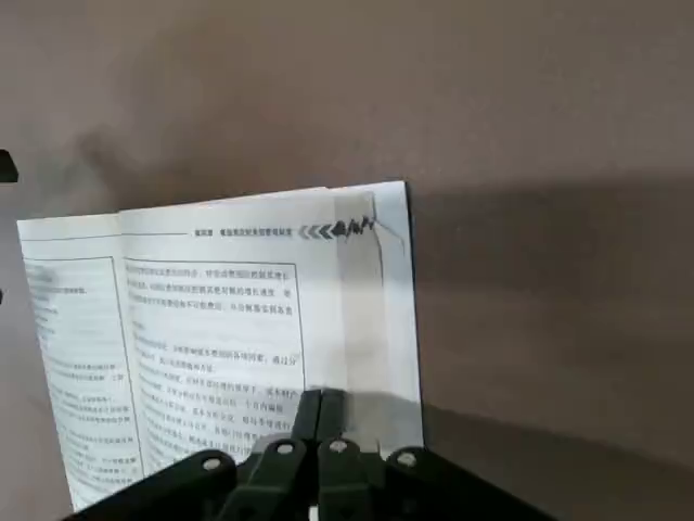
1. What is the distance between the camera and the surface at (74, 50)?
about 27.1 centimeters
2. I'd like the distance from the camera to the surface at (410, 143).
about 13.4 centimeters
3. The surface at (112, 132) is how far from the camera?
about 25.3 centimeters
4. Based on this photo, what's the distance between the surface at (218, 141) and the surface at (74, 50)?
about 16.3 centimeters
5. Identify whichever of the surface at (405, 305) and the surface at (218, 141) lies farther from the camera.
the surface at (218, 141)
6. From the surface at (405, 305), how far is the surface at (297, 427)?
about 5.0 centimeters
